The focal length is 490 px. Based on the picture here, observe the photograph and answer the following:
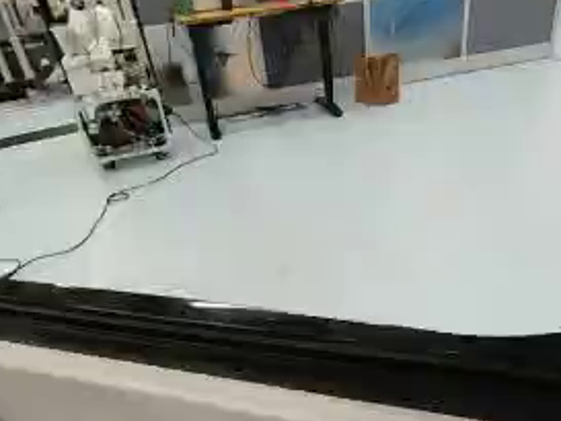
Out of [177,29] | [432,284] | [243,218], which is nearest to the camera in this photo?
[432,284]

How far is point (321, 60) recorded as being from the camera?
13.284 ft

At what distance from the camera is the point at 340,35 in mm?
4180

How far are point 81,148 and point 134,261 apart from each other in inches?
78.90

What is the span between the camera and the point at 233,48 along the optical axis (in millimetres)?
4073

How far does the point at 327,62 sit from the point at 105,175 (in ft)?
5.989

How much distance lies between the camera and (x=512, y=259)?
1.789 m

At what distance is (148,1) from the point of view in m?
3.761

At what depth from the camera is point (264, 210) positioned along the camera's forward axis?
98.88 inches

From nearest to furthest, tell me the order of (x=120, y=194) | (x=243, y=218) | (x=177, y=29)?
(x=243, y=218), (x=120, y=194), (x=177, y=29)

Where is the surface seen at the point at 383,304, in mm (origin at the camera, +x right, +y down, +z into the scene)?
(354, 322, 1650)

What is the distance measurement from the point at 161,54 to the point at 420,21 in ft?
6.612

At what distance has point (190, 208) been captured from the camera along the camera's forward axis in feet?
8.719

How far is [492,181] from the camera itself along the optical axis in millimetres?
2453

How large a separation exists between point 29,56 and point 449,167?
16.636 feet

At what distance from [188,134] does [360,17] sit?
1.593 metres

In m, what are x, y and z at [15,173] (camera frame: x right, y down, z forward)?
(-1.770, -0.213, 3.584)

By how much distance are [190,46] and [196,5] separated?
26.2 cm

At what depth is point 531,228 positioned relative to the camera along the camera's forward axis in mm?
1983

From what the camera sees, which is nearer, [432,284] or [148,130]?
[432,284]

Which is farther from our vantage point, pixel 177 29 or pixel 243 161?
pixel 177 29

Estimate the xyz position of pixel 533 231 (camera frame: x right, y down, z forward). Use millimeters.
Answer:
(1026, 81, 1966)

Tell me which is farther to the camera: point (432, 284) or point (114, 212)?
point (114, 212)
